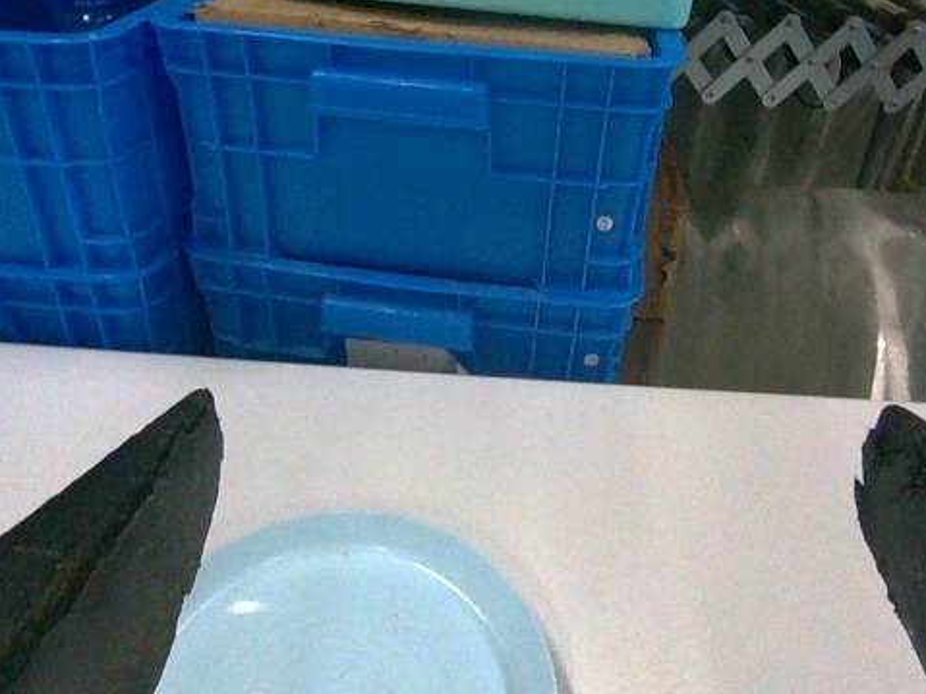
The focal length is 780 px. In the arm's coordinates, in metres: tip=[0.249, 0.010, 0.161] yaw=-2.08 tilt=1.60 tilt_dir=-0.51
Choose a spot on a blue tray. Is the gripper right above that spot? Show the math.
Blue tray: at (360, 613)
Spot straight below the gripper: below the picture
Gap right in the picture ≈ -0.055 m
Gap up in the picture ≈ 0.152 m
Picture right, in the arm's axes = (cos(yaw), sin(yaw)) = (cos(-2.08), sin(-2.08)) = (-0.487, -0.873)
Picture up, in the arm's axes = (-sin(yaw), cos(yaw)) = (0.873, -0.487)
Move = gap right × picture right + gap up × picture up = -0.055 × (-0.487, -0.873) + 0.152 × (0.873, -0.487) = (0.159, -0.026) m
Target = tip + move = (0.249, 0.010) + (0.159, -0.026) = (0.408, -0.016) m
Distance to move = √(0.159² + (-0.026)²) = 0.161 m
Lined up (within 0.02 m)? 0.161 ≥ 0.02, so no
